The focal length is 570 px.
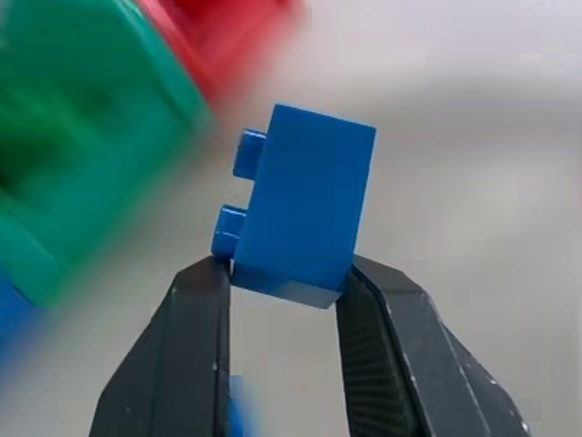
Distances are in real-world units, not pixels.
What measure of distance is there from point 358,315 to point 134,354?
34 millimetres

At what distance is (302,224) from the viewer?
0.313 feet

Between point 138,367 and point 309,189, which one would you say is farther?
point 309,189

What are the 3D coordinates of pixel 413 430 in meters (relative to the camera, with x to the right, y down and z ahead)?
(0.013, 0.023, 0.061)

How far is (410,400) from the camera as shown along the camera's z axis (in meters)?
0.06

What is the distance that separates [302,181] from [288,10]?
262mm

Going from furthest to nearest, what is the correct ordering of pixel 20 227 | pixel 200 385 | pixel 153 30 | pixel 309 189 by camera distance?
1. pixel 153 30
2. pixel 20 227
3. pixel 309 189
4. pixel 200 385

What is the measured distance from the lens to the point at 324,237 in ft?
0.31

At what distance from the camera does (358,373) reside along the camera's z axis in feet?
0.27

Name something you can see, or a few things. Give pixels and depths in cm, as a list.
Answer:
- blue block [302,200]: 9.7 cm

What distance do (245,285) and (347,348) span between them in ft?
0.07

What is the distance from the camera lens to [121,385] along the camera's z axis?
64mm

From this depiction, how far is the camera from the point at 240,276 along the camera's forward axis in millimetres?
96

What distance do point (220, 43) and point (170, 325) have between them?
22.8 cm

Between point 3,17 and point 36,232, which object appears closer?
point 36,232

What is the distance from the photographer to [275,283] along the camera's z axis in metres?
0.10

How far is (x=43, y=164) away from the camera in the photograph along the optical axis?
0.803 feet

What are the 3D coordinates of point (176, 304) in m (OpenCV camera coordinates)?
(-0.016, 0.012, 0.078)
